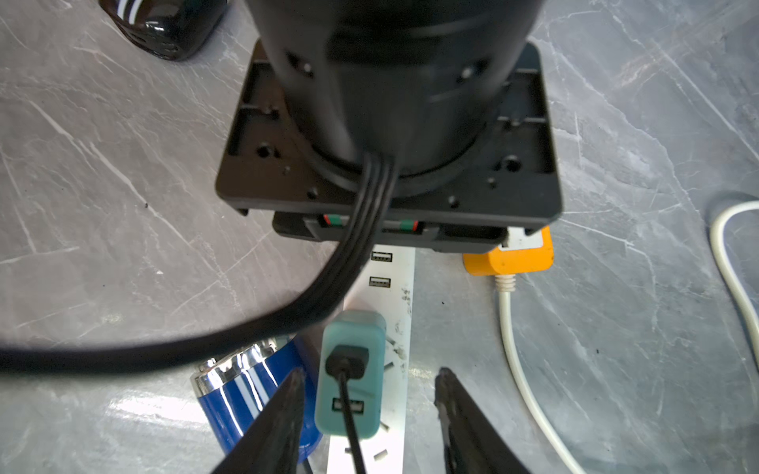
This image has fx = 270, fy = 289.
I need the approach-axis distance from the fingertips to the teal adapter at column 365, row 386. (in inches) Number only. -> 0.4
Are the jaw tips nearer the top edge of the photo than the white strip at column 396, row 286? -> no
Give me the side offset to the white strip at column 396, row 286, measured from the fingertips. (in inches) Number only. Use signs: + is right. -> +0.6
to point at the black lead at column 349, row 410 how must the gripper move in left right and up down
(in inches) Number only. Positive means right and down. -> [-0.3, +0.3]
